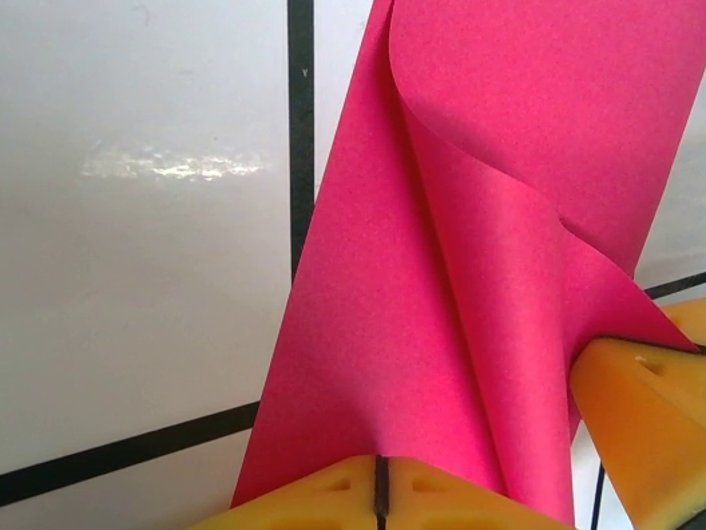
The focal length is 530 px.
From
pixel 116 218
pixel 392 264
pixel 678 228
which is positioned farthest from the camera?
pixel 678 228

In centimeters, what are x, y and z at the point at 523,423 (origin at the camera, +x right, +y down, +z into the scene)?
(3.3, 3.1, 9.9)

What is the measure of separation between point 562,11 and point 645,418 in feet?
0.27

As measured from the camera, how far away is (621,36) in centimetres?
11.5

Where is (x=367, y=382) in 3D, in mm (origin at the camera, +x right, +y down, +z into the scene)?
(2, 20, 88)

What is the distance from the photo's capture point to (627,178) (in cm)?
12.8

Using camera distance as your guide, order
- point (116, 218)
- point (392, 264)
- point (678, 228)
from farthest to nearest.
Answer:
1. point (678, 228)
2. point (392, 264)
3. point (116, 218)

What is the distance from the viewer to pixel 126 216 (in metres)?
0.06

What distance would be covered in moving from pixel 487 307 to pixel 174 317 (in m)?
0.05

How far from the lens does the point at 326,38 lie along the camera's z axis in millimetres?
73

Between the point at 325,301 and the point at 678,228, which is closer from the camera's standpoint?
the point at 325,301

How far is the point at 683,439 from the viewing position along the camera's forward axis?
0.09 meters

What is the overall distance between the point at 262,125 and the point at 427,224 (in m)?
0.03

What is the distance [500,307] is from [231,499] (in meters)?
0.05

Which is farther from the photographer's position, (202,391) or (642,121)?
(642,121)

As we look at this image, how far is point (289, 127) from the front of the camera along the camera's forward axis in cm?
7.2

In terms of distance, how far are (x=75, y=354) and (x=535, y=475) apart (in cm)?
8.9

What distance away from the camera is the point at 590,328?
0.390ft

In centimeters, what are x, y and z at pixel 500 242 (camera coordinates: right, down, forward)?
(2.3, -0.3, 8.3)

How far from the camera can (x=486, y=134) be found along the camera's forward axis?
0.309 ft

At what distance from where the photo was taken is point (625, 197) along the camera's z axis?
128mm

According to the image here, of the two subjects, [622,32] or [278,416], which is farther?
[622,32]
